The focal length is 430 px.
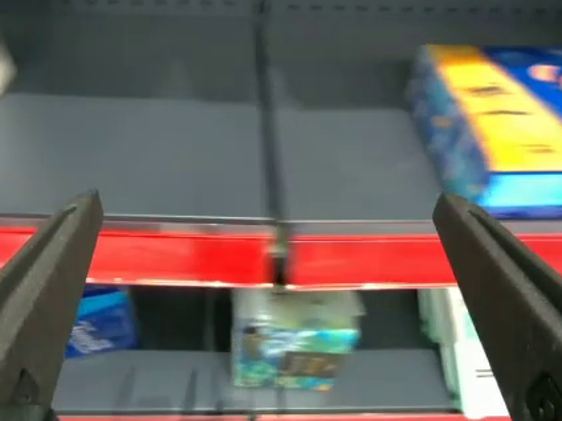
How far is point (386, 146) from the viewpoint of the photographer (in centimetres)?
35.8

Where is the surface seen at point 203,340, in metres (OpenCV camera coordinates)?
(-0.119, 0.202, 0.660)

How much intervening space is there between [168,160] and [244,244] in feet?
0.298

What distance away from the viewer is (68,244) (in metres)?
0.099

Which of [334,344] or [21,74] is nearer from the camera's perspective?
[21,74]

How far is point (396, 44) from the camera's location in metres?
0.474

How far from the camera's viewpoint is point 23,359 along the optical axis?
74 millimetres

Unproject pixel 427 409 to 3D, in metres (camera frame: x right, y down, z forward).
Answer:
(0.207, 0.285, 0.640)

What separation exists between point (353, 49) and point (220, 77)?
14.7cm

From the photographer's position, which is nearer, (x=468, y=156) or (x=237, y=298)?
(x=468, y=156)

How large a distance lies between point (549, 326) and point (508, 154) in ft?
0.757

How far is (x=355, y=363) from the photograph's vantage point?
0.666 m

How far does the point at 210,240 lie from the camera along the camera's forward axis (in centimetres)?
28.4

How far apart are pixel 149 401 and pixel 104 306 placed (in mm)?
162

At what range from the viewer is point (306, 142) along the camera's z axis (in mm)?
353

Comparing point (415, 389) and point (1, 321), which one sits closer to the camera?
point (1, 321)

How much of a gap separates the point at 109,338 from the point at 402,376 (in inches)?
17.06

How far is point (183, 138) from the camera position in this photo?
1.119 feet

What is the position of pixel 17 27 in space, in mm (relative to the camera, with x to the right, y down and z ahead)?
(-274, -192, 432)

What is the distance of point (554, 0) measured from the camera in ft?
1.698

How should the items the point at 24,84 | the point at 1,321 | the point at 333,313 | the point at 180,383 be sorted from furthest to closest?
the point at 180,383 > the point at 333,313 > the point at 24,84 > the point at 1,321

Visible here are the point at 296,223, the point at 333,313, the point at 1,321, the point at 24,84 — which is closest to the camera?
the point at 1,321

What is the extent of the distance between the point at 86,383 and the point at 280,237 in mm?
471
